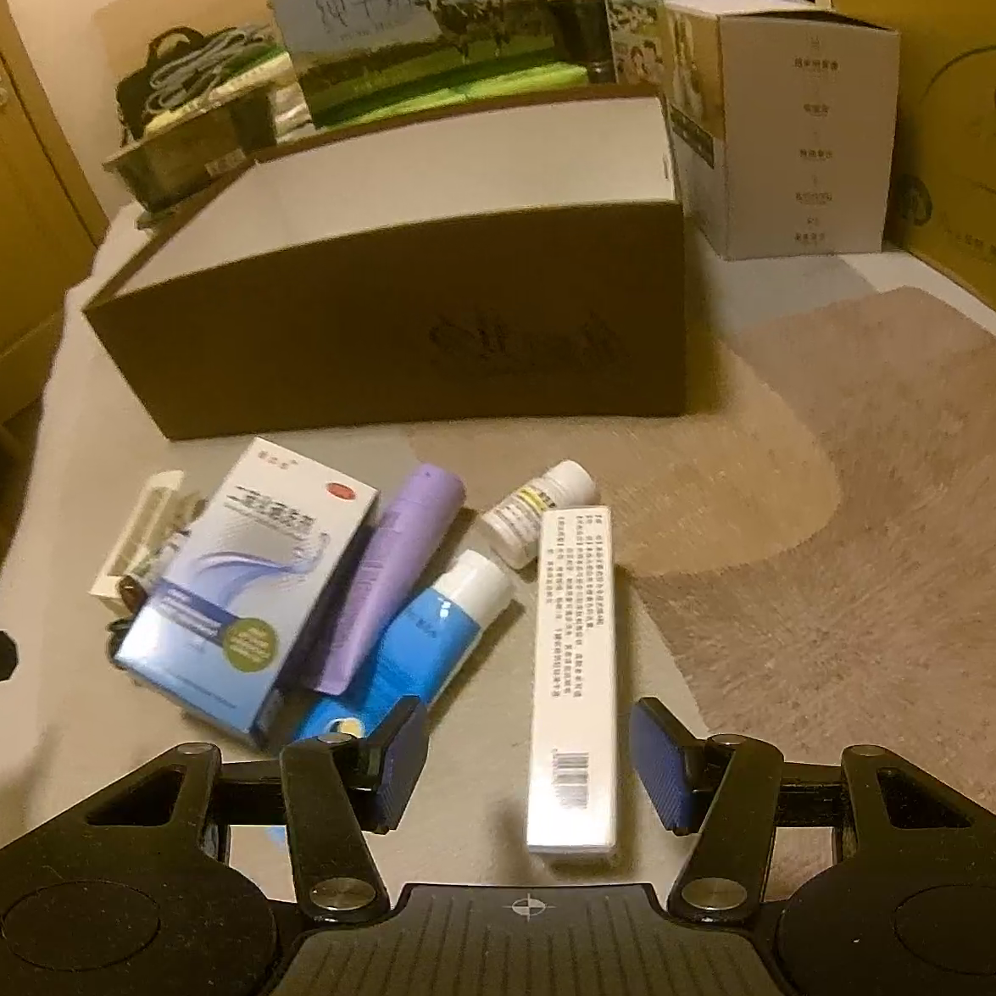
Q1. how wide would u say the white product box at (573, 743) is
(Unit: millimeters)
A1. That'd be about 26 millimeters.

Q2. need distance the carton at (225, 632) to the white product box at (573, 743)
(Unit: millimeters)
A2. The distance is about 138 millimeters.

Q3. Which has the lower depth value, the white product box at (573, 743) or the carton at (225, 632)?
A3. It looks like the white product box is nearer.

